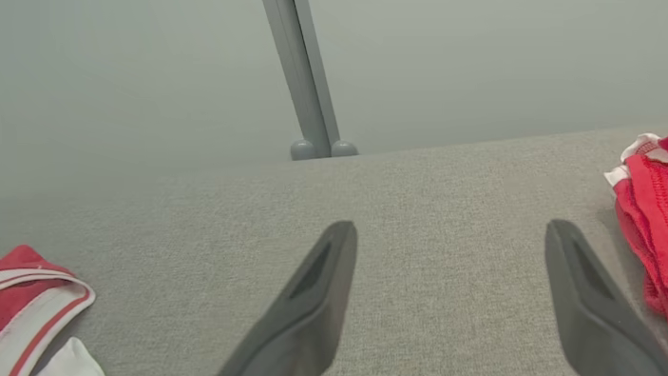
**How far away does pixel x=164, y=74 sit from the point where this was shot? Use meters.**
Close to 0.750 meters.

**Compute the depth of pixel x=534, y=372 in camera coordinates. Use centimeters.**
It's about 20.1 centimeters away.

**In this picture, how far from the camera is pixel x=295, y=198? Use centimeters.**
38.0 centimeters from the camera.

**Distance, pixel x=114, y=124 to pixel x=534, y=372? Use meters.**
My estimate is 0.763 meters.

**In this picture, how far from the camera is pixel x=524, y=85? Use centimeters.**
I'd estimate 63.5 centimeters.

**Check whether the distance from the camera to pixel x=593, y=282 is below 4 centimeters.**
nope

